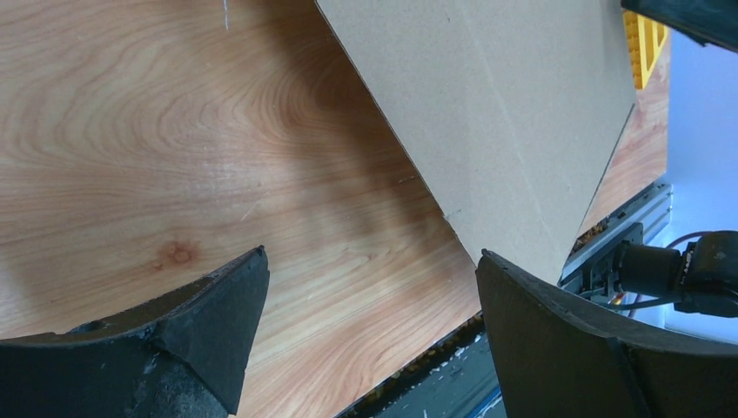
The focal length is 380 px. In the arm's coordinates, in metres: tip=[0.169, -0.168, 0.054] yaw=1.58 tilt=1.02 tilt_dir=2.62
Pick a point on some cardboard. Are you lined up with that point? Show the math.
Cardboard: pixel (498, 78)
Spot straight below the gripper: (309, 241)
Error right in the image ~ 0.064 m
Error up in the image ~ 0.079 m
Image right, in the arm's axes = (cos(yaw), sin(yaw)) = (cos(1.58), sin(1.58)) = (-0.009, 1.000)
Image up, in the arm's axes = (-sin(yaw), cos(yaw)) = (-1.000, -0.009)
Move = error right * image right + error up * image up = 0.064 * (-0.009, 1.000) + 0.079 * (-1.000, -0.009) = (-0.080, 0.063) m
Goal = tip + move = (0.169, -0.168) + (-0.080, 0.063) = (0.089, -0.105) m
Distance to move = sqrt((-0.080)**2 + 0.063**2) = 0.102 m
Lined up (within 0.02 m)? 0.102 >= 0.02, so no
